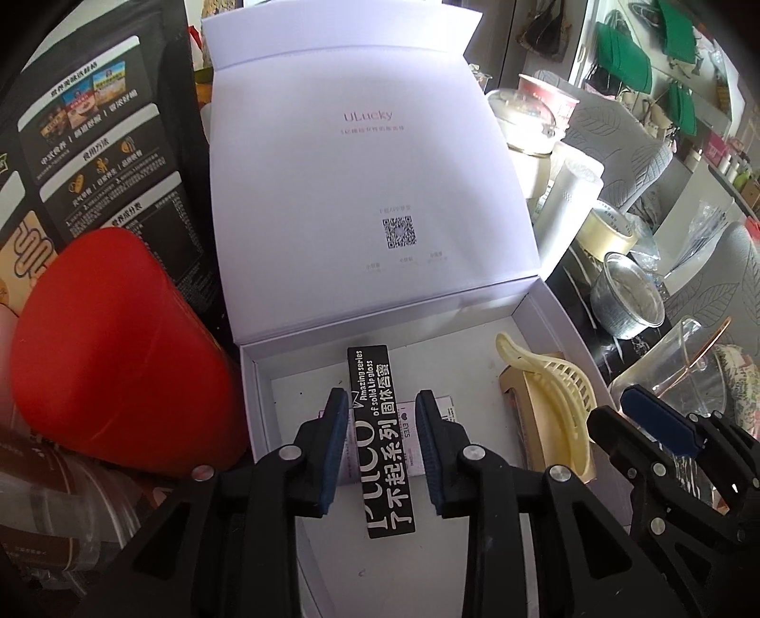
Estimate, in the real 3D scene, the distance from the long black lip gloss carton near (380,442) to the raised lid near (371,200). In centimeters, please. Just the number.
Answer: 14.3
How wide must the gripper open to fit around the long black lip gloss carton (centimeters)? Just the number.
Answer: 2.5
